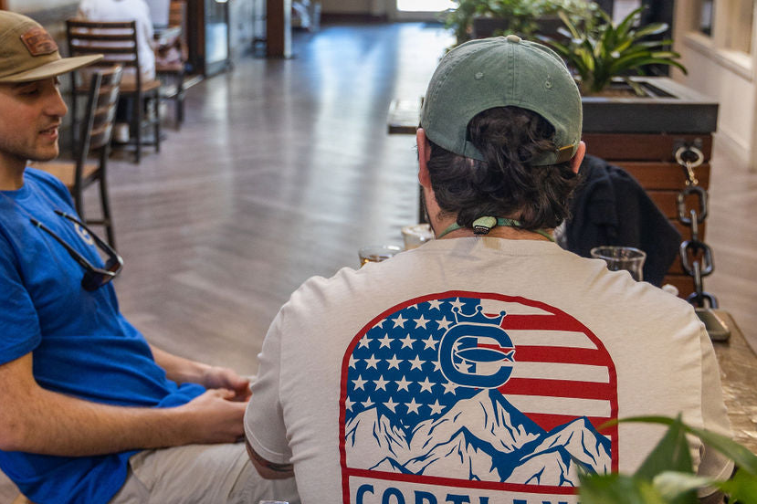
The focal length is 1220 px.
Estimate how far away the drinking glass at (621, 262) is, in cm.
206.2
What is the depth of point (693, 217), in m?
2.855
